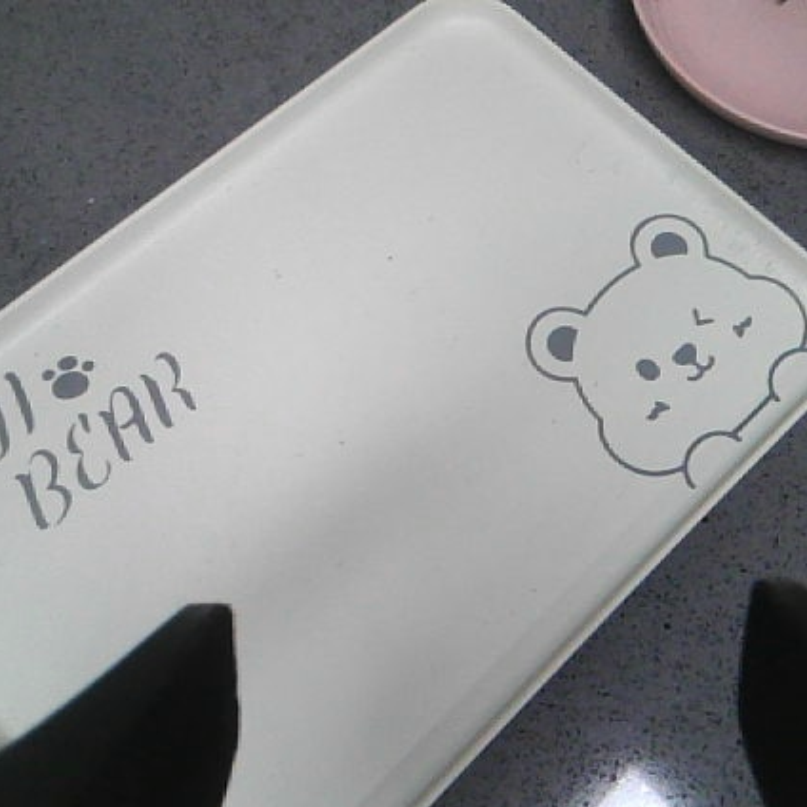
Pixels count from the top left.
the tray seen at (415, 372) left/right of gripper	left
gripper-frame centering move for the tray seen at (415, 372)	left: 2.5 centimeters, down: 6.0 centimeters
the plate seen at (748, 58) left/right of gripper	right
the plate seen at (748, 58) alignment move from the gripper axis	right: 13.7 centimeters, up: 6.5 centimeters
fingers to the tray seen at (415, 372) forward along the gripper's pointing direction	28.6 centimeters
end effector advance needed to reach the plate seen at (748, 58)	39.6 centimeters
